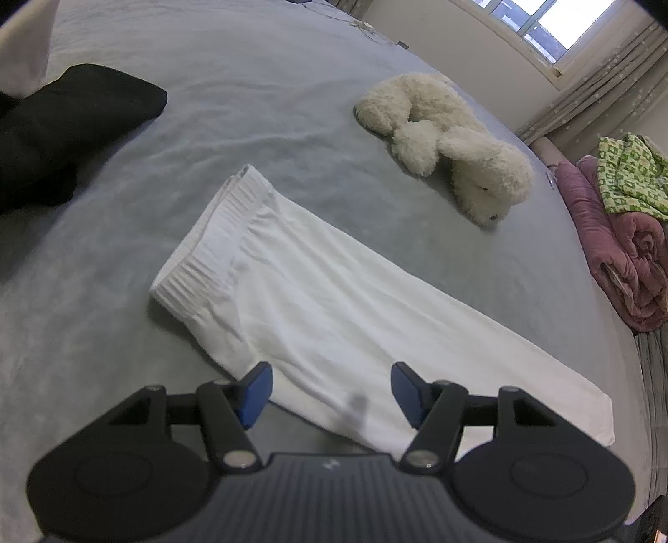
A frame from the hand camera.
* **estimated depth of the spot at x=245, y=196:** 18.7 centimeters
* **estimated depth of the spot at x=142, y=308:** 15.3 centimeters
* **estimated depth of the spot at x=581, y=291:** 53.4 centimeters
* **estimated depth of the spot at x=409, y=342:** 22.3 centimeters
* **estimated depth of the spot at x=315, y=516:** 4.4 centimeters
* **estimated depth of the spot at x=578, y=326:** 43.6 centimeters
